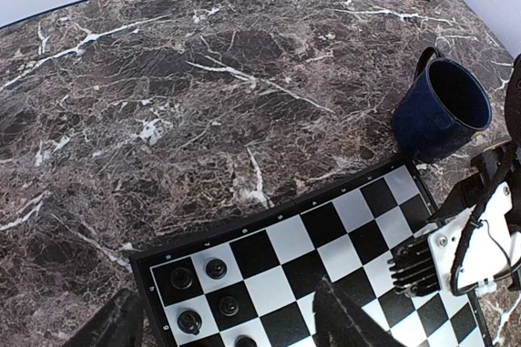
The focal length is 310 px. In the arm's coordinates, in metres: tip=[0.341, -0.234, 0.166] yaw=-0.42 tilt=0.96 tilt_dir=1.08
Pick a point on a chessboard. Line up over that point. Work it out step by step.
Chessboard: pixel (226, 290)
Spot straight below the gripper: (210, 304)
Offset right in the picture ≈ 0.012 m
Offset up in the picture ≈ 0.012 m
Picture right, in the arm's axes = (cos(yaw), sin(yaw)) = (cos(-0.42), sin(-0.42)) = (0.913, -0.408)
Picture up, in the arm's axes = (-sin(yaw), cos(yaw)) = (0.408, 0.913)
Move = offset right × picture right + offset up × picture up = 0.012 × (0.913, -0.408) + 0.012 × (0.408, 0.913) = (0.016, 0.006) m
Target = tip + move = (0.341, -0.234) + (0.016, 0.006) = (0.357, -0.228) m
Distance to move = √(0.016² + 0.006²) = 0.017 m
Lined up before moving (within 0.02 m)? 0.017 < 0.02, so yes
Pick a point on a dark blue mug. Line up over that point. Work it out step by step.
Dark blue mug: pixel (436, 122)
Spot straight below the gripper: (210, 304)
Offset right in the picture ≈ 0.206 m
Offset up in the picture ≈ 0.136 m
Picture right, in the arm's axes = (cos(yaw), sin(yaw)) = (cos(-0.42), sin(-0.42)) = (0.913, -0.408)
Picture up, in the arm's axes = (-sin(yaw), cos(yaw)) = (0.408, 0.913)
Move = offset right × picture right + offset up × picture up = 0.206 × (0.913, -0.408) + 0.136 × (0.408, 0.913) = (0.244, 0.040) m
Target = tip + move = (0.341, -0.234) + (0.244, 0.040) = (0.585, -0.194) m
Distance to move = √(0.244² + 0.040²) = 0.247 m
Lined up before moving (within 0.02 m)? 0.247 ≥ 0.02, so no
